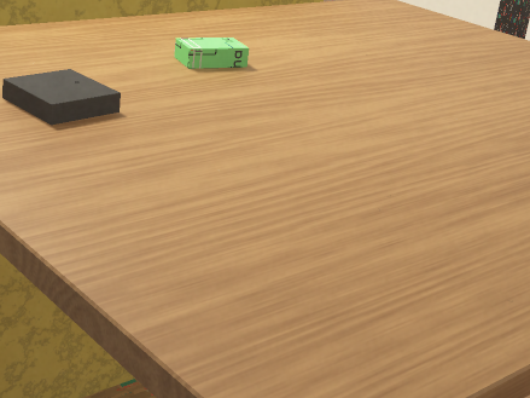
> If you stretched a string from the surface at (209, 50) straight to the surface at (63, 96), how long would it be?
28 cm
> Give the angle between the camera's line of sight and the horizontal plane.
24 deg
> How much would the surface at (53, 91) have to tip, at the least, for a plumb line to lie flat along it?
90 deg
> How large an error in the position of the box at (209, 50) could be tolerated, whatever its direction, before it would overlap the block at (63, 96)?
19 cm
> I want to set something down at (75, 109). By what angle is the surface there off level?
90 deg
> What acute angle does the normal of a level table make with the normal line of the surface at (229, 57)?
90 deg
